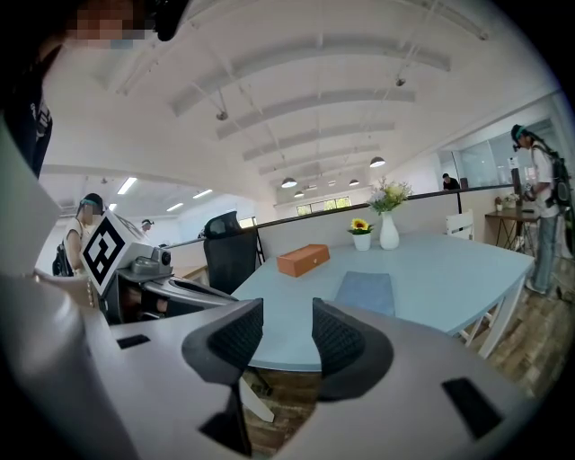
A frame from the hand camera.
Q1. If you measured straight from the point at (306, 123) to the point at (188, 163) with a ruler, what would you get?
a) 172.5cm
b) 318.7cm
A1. b)

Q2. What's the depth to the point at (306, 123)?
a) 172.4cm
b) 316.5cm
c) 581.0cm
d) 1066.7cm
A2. b)

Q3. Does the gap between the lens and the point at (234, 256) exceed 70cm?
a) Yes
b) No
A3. a)

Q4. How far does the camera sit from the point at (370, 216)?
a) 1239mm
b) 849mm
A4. b)

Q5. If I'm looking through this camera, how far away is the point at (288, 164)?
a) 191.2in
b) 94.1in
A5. a)

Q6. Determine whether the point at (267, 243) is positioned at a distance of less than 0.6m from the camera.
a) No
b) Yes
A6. a)

